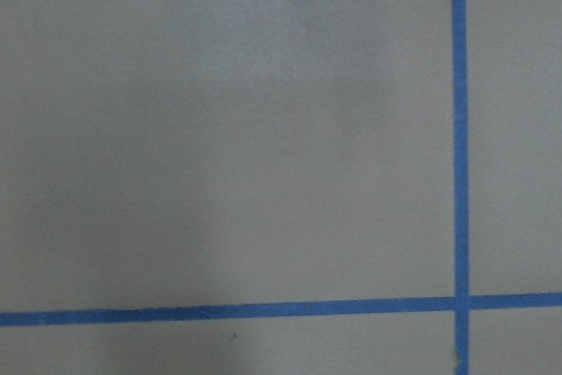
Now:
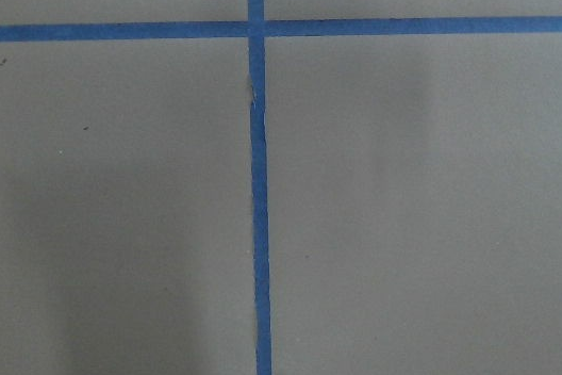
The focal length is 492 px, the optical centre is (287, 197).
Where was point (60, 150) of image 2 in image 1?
out of view
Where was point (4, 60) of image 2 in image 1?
[237, 332]
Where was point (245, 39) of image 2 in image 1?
[452, 313]
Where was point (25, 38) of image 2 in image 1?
[256, 313]
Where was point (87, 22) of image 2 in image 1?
[312, 298]
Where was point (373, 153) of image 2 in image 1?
out of view
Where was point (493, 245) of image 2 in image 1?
out of view
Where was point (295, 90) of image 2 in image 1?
[496, 354]
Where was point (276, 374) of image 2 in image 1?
out of view
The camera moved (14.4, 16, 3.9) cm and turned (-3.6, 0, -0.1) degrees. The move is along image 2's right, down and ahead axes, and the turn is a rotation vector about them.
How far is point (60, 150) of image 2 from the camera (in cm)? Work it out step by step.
Same point in image 1: out of view, so can't triangulate
Estimated depth: about 31.6 cm
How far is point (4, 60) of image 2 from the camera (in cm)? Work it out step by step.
Same point in image 1: (237, 332)
Lens distortion: small
Without the rotation = (237, 332) rotated by (3.6, 0, 0.1) degrees = (238, 299)
Shift in y = 299 - 60 = 239 px
Pixels from centre = 299 - 197 = 102 px
Depth = (focal length * move down - pixels from centre * move ahead) / shift = (492 * 16 - 102 * 3.9) / 239 = (7872 - 397.8) / 239 = 7474.2 / 239 = 31.3 cm
